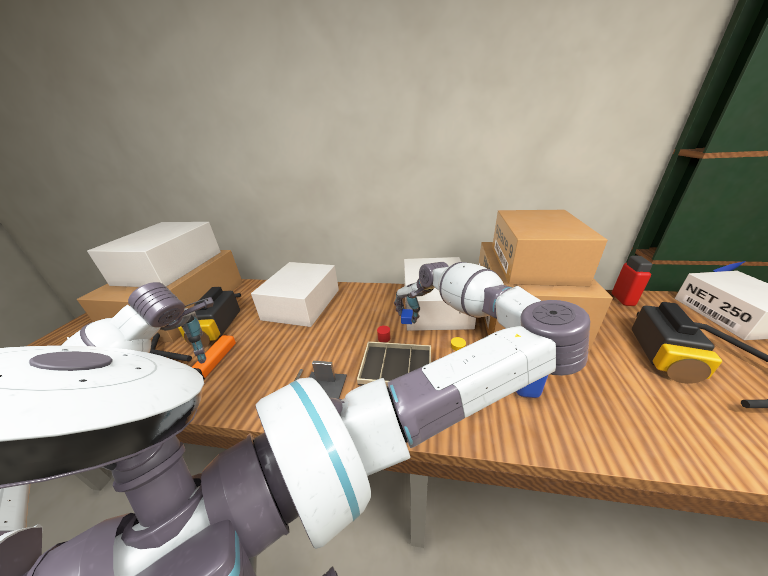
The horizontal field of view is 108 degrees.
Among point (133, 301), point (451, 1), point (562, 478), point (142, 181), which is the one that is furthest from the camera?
point (142, 181)

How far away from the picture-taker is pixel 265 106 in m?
1.52

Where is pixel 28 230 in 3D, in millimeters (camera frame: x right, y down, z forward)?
(-2855, -462, 2243)

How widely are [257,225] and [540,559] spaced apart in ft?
7.64

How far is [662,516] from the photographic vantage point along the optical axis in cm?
131.2

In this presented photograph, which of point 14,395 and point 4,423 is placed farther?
point 14,395

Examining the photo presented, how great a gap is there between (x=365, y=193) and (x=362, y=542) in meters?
1.79

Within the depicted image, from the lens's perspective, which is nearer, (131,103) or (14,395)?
(14,395)

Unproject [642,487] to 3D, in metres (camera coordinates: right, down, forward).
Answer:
(0.671, 0.518, 0.725)

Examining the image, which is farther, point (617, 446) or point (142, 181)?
point (142, 181)

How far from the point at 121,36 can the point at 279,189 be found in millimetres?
1038

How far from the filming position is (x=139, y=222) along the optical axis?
2040 mm

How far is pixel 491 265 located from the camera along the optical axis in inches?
46.99

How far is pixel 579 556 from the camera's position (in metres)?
1.21

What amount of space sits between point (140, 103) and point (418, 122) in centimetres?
160.8

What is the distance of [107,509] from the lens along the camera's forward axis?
1.46m

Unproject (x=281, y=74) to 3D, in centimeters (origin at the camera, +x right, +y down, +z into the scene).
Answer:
(-52.7, -109.8, 143.6)

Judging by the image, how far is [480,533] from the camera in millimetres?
1296

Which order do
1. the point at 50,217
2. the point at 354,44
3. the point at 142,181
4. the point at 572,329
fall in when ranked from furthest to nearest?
the point at 50,217
the point at 142,181
the point at 354,44
the point at 572,329

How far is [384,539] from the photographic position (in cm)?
129.6

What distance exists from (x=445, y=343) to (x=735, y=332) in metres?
1.15

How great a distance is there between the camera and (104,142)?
176.7cm

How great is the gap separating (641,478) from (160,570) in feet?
3.29
